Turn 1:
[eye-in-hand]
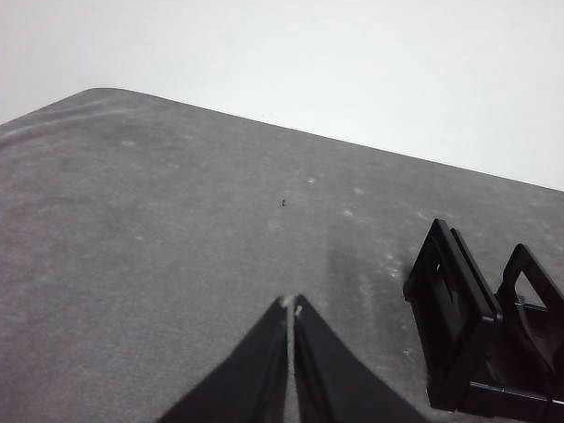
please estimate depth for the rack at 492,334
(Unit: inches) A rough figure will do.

10 inches

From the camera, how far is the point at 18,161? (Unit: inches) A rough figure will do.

18 inches

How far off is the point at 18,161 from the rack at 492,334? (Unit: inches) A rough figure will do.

18 inches

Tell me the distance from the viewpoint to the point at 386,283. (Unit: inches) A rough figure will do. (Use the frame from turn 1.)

15 inches

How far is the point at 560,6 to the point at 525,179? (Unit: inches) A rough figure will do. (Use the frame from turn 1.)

11 inches

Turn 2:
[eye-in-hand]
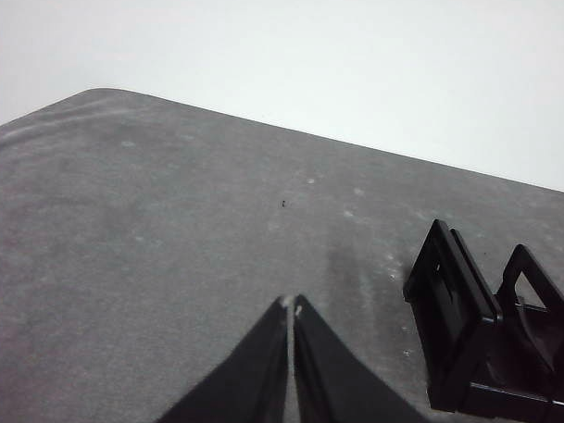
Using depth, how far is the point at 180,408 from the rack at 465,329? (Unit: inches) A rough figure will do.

9 inches

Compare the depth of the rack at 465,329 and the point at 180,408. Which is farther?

The rack at 465,329

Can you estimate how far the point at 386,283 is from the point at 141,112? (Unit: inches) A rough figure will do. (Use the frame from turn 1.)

18 inches

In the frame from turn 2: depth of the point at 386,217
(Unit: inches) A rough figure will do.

20 inches

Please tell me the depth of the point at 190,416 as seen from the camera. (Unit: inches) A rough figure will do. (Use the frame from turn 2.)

3 inches

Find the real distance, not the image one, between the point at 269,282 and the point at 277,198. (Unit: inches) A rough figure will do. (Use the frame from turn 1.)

6 inches

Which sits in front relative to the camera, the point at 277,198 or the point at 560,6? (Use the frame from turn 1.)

The point at 277,198

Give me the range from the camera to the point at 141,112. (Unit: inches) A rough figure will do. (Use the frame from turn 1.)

26 inches

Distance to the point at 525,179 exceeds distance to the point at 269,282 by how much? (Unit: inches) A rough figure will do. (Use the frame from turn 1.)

14 inches

